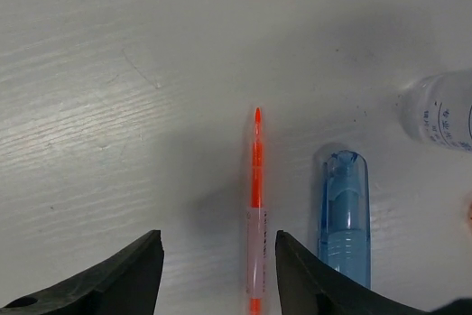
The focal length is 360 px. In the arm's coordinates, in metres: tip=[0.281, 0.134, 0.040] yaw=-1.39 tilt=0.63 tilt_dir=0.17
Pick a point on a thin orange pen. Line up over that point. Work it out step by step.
Thin orange pen: pixel (256, 211)
Going straight down, the gripper lands at: (219, 221)
Error right in the picture ≈ 0.018 m
Error up in the picture ≈ 0.005 m
Picture right, in the arm's axes = (cos(yaw), sin(yaw)) = (cos(-1.39), sin(-1.39)) = (0.180, -0.984)
Picture up, in the arm's axes = (-sin(yaw), cos(yaw)) = (0.984, 0.180)
Move = error right × picture right + error up × picture up = 0.018 × (0.180, -0.984) + 0.005 × (0.984, 0.180) = (0.008, -0.017) m
Target = tip + move = (0.281, 0.134) + (0.008, -0.017) = (0.289, 0.117) m
Distance to move = √(0.008² + (-0.017)²) = 0.019 m
Lined up already (within 0.02 m)? 0.019 < 0.02, so yes
